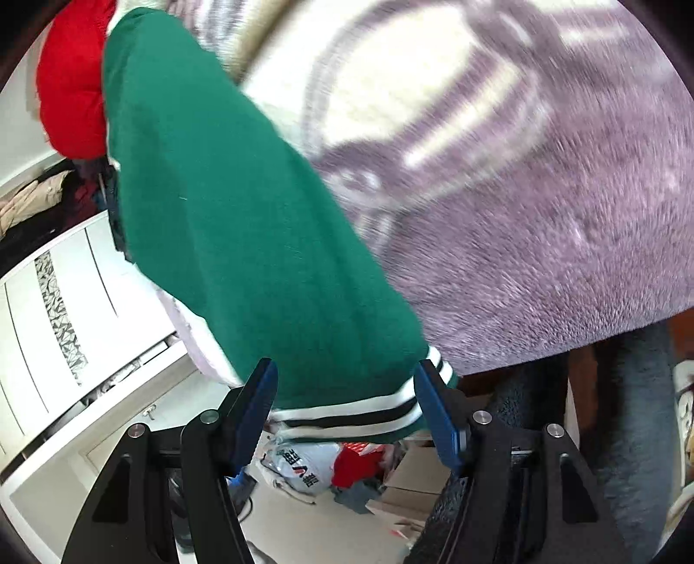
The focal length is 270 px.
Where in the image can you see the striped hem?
[347,426]

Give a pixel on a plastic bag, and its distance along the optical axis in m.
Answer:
[299,468], 1.225 m

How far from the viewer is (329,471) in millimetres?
1282

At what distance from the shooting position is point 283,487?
121.6 centimetres

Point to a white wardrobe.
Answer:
(57,313)

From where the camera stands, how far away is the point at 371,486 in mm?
1201

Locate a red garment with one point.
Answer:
[69, 88]
